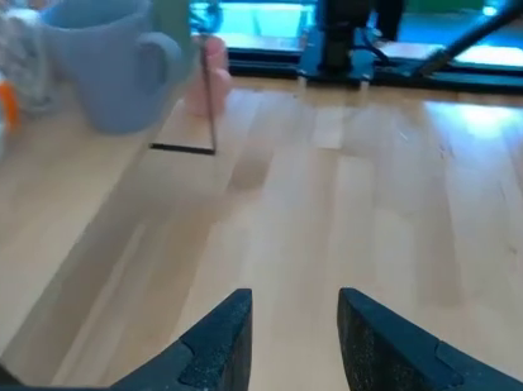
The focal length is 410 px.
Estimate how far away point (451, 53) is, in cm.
66.2
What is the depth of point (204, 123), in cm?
65.2
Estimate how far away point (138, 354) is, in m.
0.394
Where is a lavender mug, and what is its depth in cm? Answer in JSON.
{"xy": [118, 58], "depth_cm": 32.4}
